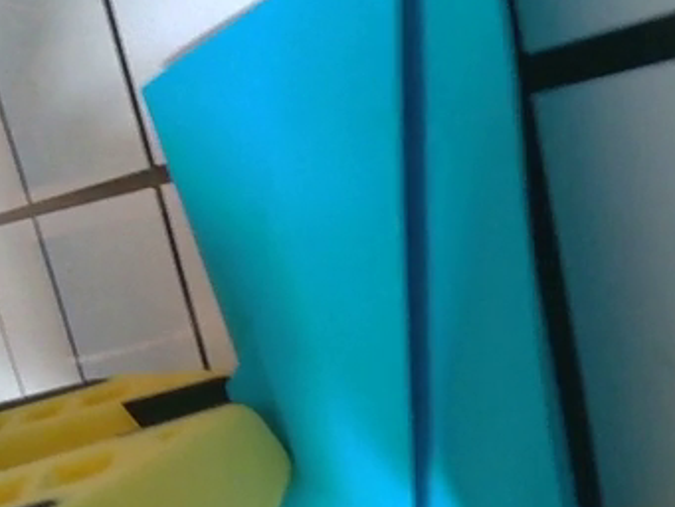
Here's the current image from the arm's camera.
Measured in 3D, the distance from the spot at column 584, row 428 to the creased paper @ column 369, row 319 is 3 cm.
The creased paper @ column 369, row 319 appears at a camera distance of 10 cm.
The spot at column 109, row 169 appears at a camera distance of 18 cm.
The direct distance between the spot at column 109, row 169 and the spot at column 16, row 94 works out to 6 cm.
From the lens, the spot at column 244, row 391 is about 14 cm away.
